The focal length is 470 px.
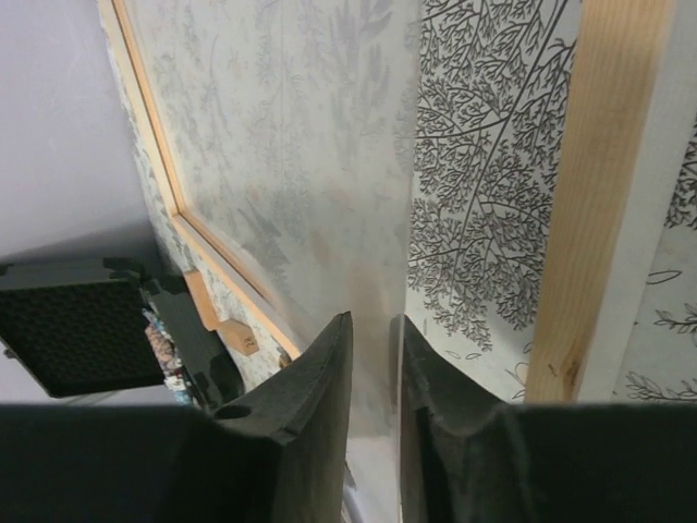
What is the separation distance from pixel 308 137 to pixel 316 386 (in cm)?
15.4

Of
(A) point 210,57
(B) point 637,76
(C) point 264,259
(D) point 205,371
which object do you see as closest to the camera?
(B) point 637,76

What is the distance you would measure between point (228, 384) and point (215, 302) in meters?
0.108

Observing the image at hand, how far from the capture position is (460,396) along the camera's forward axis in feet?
0.265

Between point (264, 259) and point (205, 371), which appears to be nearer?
point (264, 259)

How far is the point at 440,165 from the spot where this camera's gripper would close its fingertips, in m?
0.056

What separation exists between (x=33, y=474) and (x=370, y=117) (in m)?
0.158

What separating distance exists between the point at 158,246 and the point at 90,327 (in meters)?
0.157

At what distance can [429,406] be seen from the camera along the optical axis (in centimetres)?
7.4

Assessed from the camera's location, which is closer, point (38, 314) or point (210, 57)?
point (210, 57)

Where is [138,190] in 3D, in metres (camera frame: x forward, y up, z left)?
(0.701, 0.104, 0.304)

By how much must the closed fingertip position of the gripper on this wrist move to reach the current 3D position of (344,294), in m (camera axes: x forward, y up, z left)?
(0.102, 0.002, 0.009)

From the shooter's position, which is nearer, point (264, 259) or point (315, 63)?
point (315, 63)

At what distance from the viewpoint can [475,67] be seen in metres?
0.126

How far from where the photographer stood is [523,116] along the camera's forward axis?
0.118 m

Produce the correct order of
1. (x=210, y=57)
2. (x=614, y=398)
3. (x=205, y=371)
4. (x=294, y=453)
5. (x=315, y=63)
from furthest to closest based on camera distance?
(x=205, y=371)
(x=210, y=57)
(x=315, y=63)
(x=614, y=398)
(x=294, y=453)

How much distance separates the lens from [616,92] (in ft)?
0.291

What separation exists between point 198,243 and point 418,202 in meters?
0.300

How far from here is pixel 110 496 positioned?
31mm

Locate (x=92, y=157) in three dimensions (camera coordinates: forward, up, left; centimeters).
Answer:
(62.1, 13.4, 32.9)

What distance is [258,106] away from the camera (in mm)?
251

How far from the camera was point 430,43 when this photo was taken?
136mm

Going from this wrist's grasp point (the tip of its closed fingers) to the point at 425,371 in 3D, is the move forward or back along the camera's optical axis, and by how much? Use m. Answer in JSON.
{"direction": "back", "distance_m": 0.055}

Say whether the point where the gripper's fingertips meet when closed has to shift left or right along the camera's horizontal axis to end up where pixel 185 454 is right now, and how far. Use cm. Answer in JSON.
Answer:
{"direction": "left", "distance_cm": 1.8}

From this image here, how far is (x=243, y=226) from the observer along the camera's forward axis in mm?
353

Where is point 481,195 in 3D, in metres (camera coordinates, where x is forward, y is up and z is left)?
(0.141, 0.020, -0.041)

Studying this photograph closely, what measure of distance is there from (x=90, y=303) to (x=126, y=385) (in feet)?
0.868
